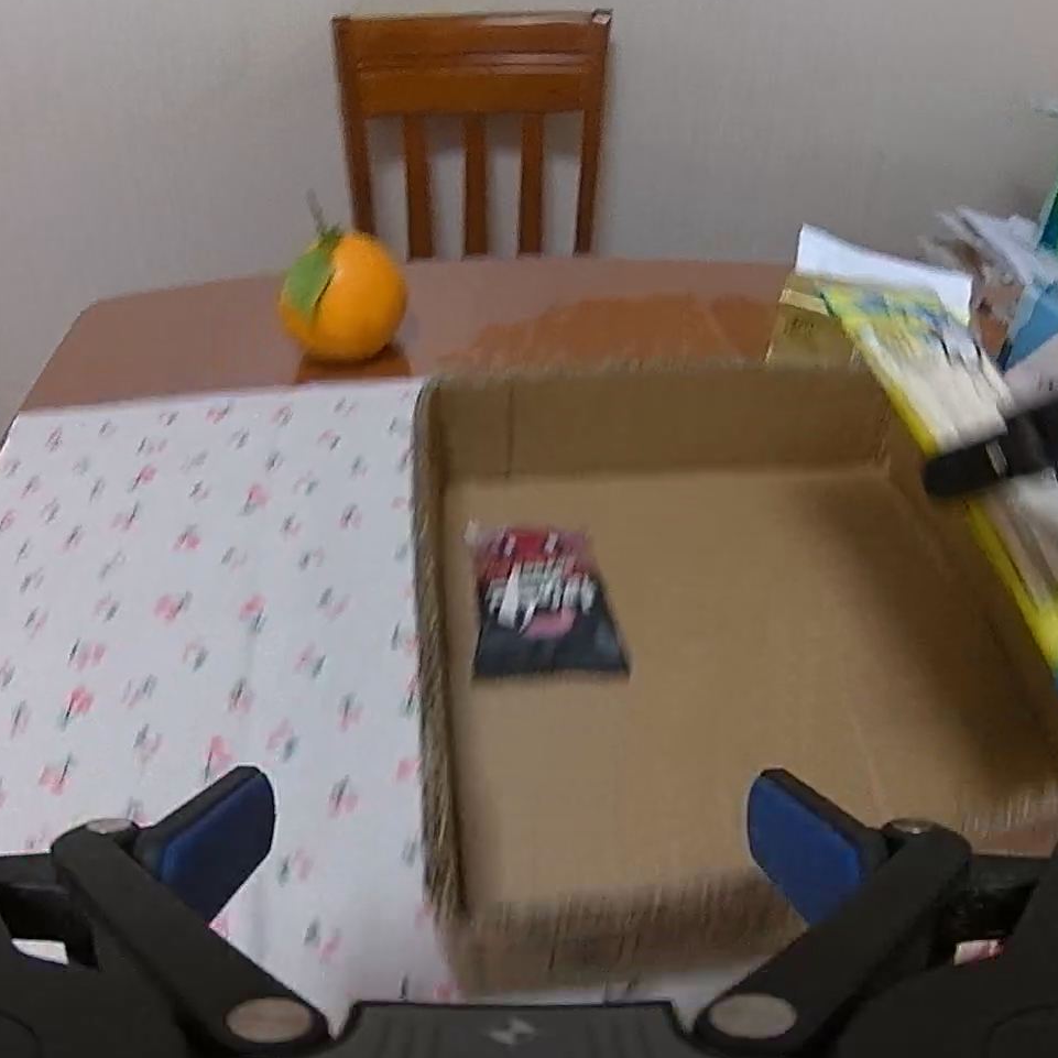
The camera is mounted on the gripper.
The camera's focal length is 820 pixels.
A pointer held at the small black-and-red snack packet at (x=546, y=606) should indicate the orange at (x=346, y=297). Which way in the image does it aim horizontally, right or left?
left
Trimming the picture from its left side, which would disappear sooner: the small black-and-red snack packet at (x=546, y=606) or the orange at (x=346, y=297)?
the orange
